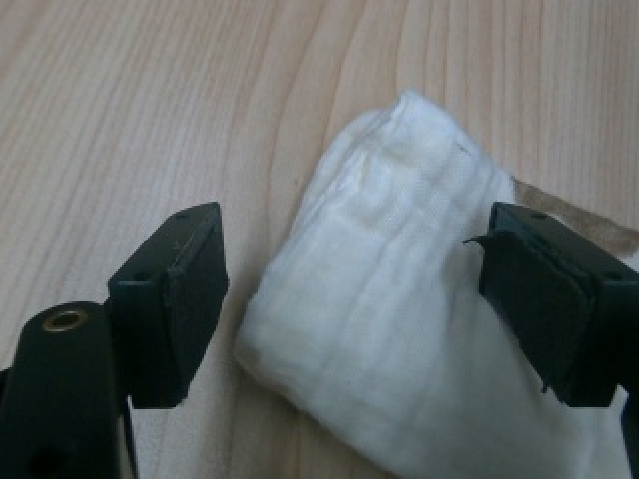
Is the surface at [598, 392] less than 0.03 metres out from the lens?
No
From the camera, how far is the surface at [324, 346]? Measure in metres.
0.106
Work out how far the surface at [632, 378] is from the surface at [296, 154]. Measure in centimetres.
9.2
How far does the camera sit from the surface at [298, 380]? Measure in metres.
0.103
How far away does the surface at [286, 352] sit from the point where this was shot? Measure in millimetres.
106
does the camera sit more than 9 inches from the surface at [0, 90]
No
